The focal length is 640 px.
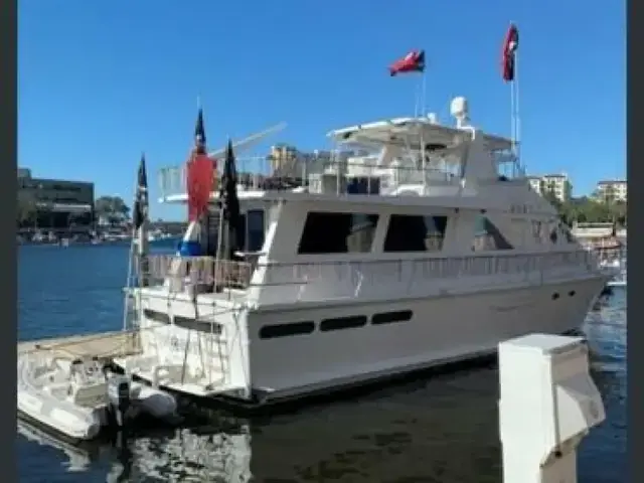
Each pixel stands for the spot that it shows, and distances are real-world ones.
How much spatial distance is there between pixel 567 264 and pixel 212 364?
362 inches

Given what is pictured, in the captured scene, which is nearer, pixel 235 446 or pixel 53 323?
pixel 235 446

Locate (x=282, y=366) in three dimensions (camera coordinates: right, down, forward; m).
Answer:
(-0.57, 1.80, 9.19)

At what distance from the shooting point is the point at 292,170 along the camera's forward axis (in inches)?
421

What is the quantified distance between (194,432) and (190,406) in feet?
3.76

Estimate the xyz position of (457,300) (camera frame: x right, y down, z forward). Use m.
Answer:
(2.41, 1.05, 11.41)

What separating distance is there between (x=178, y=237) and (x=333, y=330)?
4144mm

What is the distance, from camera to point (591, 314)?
20594 mm

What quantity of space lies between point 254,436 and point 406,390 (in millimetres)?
3013

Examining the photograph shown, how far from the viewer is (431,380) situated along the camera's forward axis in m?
10.9

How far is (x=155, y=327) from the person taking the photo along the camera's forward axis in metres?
10.7

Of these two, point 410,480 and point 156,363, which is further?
point 156,363

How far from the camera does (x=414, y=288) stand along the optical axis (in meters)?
10.8

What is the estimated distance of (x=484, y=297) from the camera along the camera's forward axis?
1195cm

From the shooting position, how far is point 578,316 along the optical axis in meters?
15.2

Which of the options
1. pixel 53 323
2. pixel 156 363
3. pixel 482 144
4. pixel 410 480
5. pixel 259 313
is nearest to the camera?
pixel 410 480

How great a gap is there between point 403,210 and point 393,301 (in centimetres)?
167

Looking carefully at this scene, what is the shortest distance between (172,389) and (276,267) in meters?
2.45

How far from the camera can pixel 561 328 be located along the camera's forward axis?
1457 centimetres

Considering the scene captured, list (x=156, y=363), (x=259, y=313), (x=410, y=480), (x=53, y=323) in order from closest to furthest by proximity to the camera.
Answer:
1. (x=410, y=480)
2. (x=259, y=313)
3. (x=156, y=363)
4. (x=53, y=323)

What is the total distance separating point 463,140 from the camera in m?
13.0

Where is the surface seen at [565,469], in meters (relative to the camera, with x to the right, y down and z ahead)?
(0.74, 0.70, 1.96)

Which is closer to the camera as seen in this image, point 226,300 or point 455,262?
point 226,300
